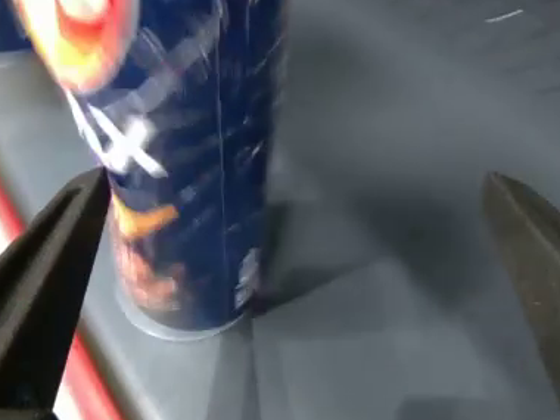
So is the surface at (435, 195) further from the camera than 10 cm, would you say? Return a boolean.

true

How far does the camera sit from the surface at (531, 282)?

10.2 cm

Which is further into the scene, the surface at (50, 230) or the surface at (170, 182)?

the surface at (170, 182)

Compute the norm of the vector from the surface at (435, 195) to the surface at (531, 282).

17.1 cm

distance from camera to the surface at (324, 302)?

22.7 cm

